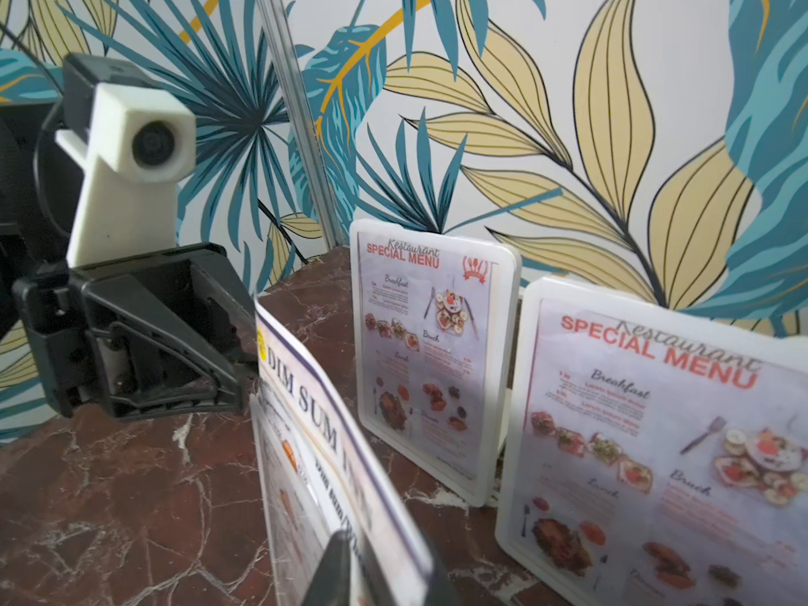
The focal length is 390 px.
To grasp the SPECIAL MENU sheet at [434, 291], the jaws have to slide right.
